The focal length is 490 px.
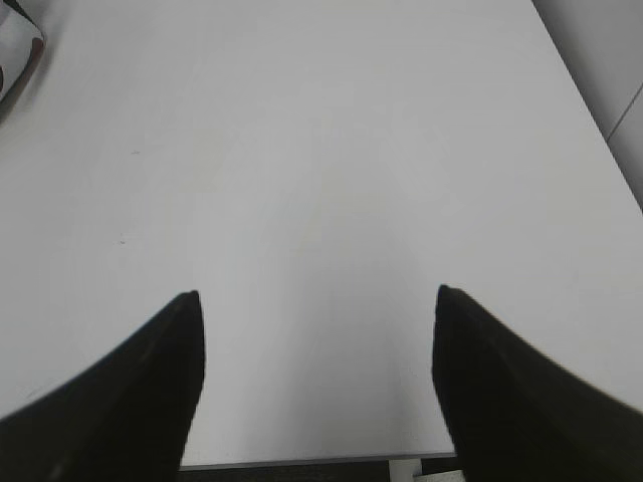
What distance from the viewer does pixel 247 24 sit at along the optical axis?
0.551 m

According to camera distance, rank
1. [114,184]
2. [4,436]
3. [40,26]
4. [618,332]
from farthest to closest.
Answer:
[40,26], [114,184], [618,332], [4,436]

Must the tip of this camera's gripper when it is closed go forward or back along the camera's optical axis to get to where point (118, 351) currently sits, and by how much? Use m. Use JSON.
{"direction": "back", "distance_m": 0.032}

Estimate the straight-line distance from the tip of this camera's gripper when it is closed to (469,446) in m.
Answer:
0.042

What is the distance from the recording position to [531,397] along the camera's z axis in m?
0.075

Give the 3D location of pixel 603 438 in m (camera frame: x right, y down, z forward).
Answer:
(0.036, 0.028, 0.063)

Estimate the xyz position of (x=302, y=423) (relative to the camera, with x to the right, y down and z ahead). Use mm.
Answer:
(-13, 126, 312)

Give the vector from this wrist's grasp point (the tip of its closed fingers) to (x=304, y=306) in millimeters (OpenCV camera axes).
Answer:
(-12, 35, 234)

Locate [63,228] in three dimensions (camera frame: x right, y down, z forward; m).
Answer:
(-0.208, 0.005, 0.397)

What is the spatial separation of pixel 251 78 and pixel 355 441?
353 millimetres

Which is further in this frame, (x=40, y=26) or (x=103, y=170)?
(x=40, y=26)

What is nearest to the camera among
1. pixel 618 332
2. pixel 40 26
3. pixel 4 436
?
pixel 4 436

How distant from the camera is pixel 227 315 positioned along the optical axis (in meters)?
0.352

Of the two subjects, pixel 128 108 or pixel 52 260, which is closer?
pixel 52 260

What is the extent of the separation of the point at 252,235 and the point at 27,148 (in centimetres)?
23.2

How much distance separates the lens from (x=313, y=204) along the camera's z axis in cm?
40.6

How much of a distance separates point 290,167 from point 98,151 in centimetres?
17.4

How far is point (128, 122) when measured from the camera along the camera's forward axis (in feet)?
1.530

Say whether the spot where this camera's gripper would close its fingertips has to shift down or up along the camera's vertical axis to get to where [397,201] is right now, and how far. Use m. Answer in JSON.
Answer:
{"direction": "up", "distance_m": 0.043}

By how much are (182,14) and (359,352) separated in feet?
1.437

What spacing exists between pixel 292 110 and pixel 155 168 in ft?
0.451

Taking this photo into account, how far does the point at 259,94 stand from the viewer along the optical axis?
0.485 m

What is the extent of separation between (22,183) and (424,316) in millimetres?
351

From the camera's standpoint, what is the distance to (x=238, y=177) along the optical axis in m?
0.425

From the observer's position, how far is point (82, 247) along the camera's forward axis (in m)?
0.387

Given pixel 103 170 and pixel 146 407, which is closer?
pixel 146 407

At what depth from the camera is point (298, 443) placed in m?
0.305
